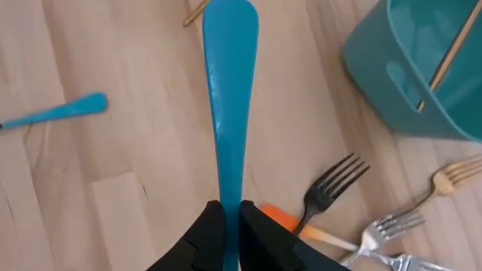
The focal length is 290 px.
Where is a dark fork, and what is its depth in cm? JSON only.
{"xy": [335, 180], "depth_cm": 28.3}
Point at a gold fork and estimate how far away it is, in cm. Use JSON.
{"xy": [452, 175], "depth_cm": 28.7}
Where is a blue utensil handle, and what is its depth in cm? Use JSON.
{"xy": [90, 105], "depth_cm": 27.3}
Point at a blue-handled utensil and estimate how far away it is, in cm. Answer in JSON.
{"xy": [231, 16], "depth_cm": 10.2}
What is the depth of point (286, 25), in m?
0.292
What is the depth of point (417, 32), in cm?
29.6
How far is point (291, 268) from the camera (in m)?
0.062
